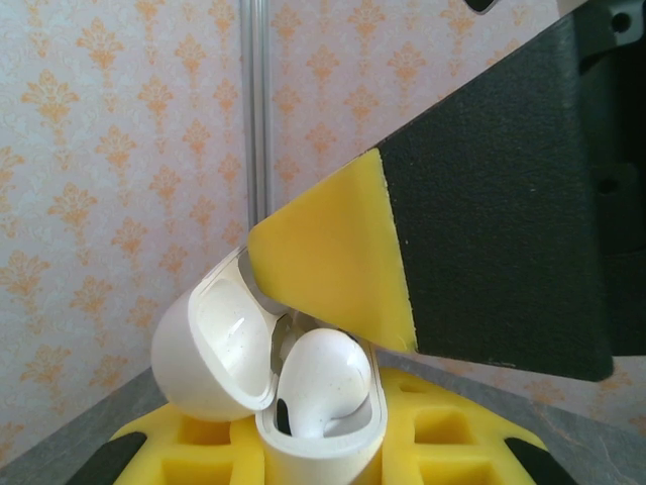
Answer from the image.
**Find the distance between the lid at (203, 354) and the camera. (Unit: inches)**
About 2.2 in

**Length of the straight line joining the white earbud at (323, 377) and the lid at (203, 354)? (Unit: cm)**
About 1.9 cm

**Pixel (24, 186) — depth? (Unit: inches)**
About 16.9 in

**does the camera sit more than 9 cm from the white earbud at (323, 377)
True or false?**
False

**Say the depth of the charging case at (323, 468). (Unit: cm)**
About 5.7 cm

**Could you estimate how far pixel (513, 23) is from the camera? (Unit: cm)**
About 51.2 cm

